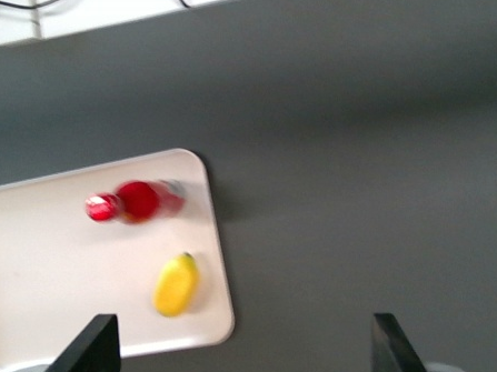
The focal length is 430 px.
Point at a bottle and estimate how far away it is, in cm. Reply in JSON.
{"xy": [137, 201], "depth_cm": 48.3}
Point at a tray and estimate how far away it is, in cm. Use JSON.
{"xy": [46, 268], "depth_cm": 60.0}
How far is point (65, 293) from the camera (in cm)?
59.6
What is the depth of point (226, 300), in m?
0.57
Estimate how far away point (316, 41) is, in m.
0.57
